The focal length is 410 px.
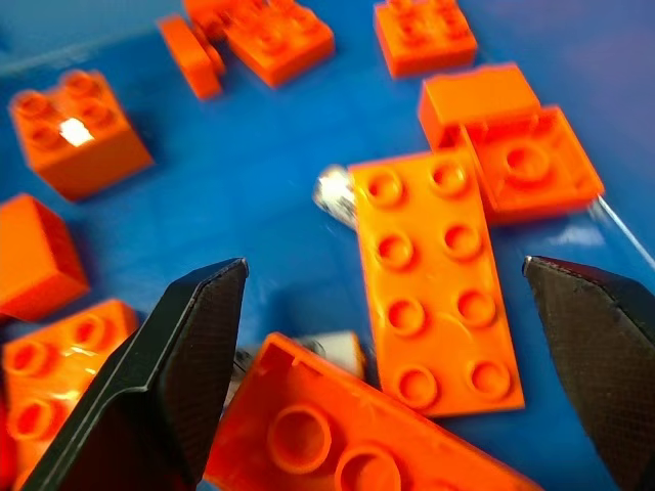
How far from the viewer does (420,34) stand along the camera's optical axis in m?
0.145

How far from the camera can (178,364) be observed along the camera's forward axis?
6.3 centimetres

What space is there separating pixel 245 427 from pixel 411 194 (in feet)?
0.218

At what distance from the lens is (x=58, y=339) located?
0.099 meters

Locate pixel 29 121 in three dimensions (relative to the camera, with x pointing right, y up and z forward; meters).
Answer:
(-0.092, 0.039, 0.125)

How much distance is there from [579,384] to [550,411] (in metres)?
0.018

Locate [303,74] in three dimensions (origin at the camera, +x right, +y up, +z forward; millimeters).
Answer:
(-7, 65, 154)

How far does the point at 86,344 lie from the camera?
0.097m

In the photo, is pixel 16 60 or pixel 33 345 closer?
pixel 33 345

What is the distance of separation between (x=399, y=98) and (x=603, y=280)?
0.309 feet

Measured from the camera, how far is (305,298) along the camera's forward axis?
111 millimetres

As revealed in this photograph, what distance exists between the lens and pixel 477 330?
0.091 meters

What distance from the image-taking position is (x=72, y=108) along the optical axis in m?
0.127

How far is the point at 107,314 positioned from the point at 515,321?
0.105 meters

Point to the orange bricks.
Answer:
(436,276)

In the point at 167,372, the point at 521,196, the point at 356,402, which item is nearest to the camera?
the point at 167,372

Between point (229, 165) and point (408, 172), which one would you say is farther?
point (229, 165)

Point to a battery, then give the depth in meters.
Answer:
[329,190], 0.117 meters

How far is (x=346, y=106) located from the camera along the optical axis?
144 mm
